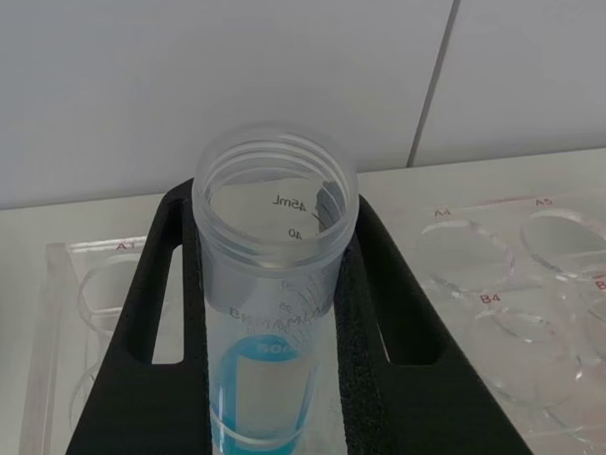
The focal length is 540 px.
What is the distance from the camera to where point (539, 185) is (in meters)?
0.334

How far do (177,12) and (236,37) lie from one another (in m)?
0.029

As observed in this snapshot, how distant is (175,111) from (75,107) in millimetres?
49

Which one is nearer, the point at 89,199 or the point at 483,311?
the point at 483,311

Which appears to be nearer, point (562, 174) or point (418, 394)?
point (418, 394)

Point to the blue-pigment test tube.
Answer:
(272, 286)

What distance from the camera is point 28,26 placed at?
21.2cm

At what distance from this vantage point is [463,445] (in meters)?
0.070

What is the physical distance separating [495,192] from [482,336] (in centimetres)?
12.7

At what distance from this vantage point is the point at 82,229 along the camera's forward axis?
27.4 centimetres

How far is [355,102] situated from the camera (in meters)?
0.286

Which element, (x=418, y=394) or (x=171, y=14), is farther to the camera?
(x=171, y=14)

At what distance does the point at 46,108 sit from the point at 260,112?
107mm

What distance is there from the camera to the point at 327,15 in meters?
0.246

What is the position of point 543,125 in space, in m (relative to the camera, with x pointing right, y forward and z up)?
(0.137, 0.335, 0.059)

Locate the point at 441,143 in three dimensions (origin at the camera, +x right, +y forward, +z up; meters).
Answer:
(0.078, 0.326, 0.049)

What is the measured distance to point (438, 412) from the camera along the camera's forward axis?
0.073 m

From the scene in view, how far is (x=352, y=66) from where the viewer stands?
270mm
